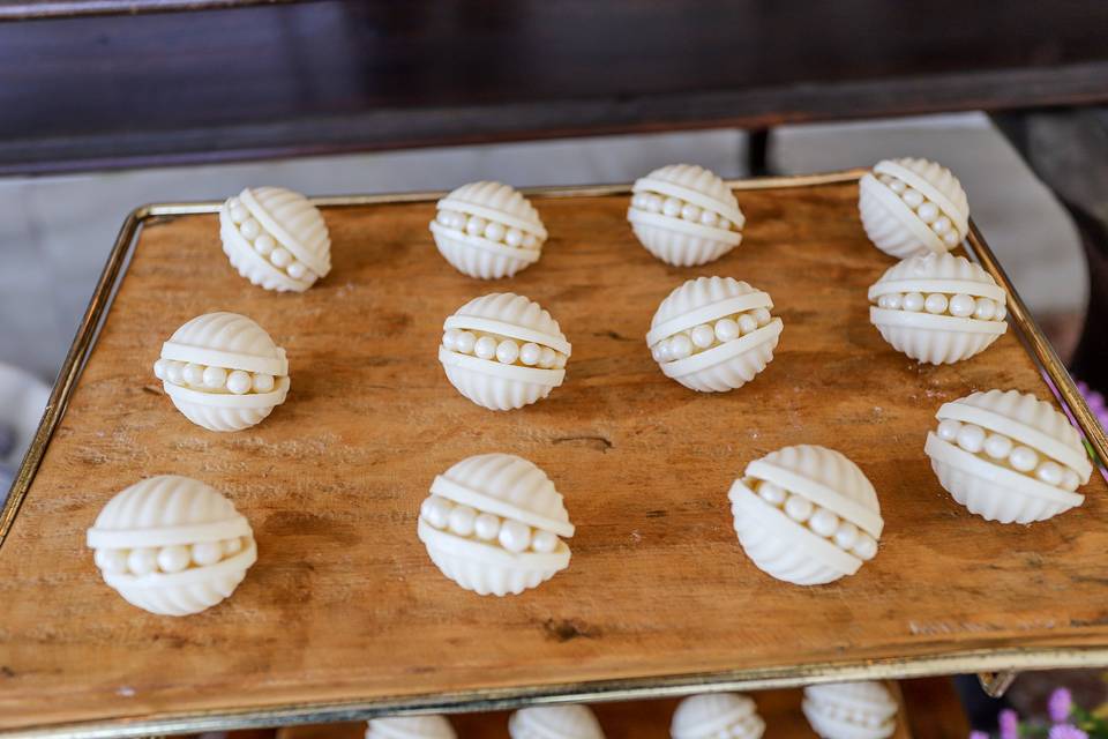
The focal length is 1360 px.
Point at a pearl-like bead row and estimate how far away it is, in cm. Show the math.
Pixel: (167, 557)
Edges: (96, 565), (245, 545)
Size in the image = sqrt((245 - 96)**2 + (565 - 545)**2) = 150 px
Real size ~ 3.8 cm
Depth = focal length * real size / size in the image = 1360 * 3.8 / 150 = 34.5 cm
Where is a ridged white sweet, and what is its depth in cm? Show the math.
Pixel: (171, 528)
Edges: (103, 508), (242, 577)
Size in the image = sqrt((242 - 103)**2 + (577 - 508)**2) = 155 px
Real size ~ 3.9 cm
Depth = focal length * real size / size in the image = 1360 * 3.9 / 155 = 34.2 cm
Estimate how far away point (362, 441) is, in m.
0.389
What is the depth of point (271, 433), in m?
0.391
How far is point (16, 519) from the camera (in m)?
0.370
